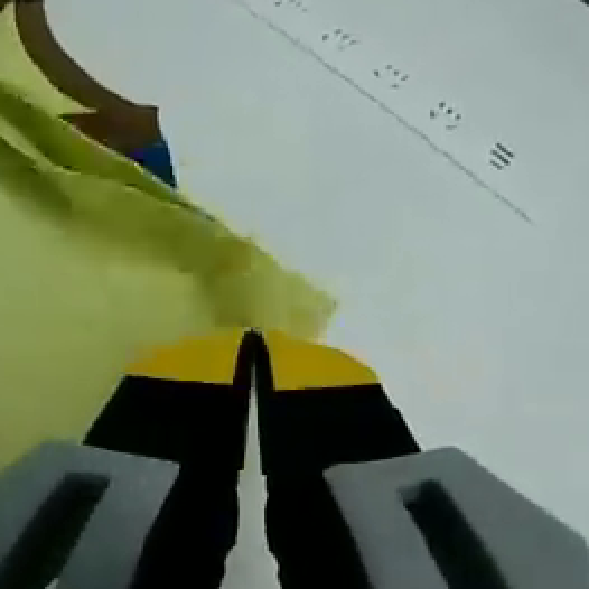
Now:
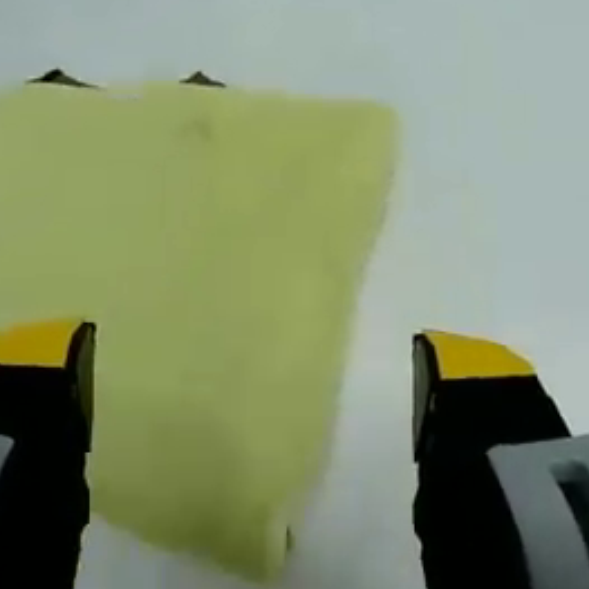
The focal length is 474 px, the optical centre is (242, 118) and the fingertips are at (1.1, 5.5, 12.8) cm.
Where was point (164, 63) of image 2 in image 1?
[135, 68]
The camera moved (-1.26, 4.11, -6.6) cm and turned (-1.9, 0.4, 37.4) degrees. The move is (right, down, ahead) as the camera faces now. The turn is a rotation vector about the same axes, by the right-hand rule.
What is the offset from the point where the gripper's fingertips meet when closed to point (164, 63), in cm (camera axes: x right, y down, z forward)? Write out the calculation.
Same point in image 1: (135, 68)
Lens distortion: small
Corrected for the turn = (135, 68) rotated by (1.9, -0.4, -37.4) degrees = (118, 130)
Shift in y = 130 - 63 = 67 px
Pixels from centre = 130 - 118 = 12 px
Depth = (focal length · move down - pixels from centre · move ahead) / shift = (474 · 4.11 - 12 · (-6.6)) / 67 = (1948.14 - (-79.2)) / 67 = 2027.34 / 67 = 30.3 cm
Right of the camera = (x - centre x) · depth / focal length = (164 - 242) · 30.3 / 474 = -5.0 cm
Down from the camera = (y - centre y) · depth / focal length = (63 - 118) · 30.3 / 474 = -3.5 cm
From the fingertips = (right, down, depth) - fingertips = (-5.0, -3.5, 30.3) - (1.1, 5.5, 12.8) = (-6.1, -9.0, 17.5) cm
Between the fingers? no
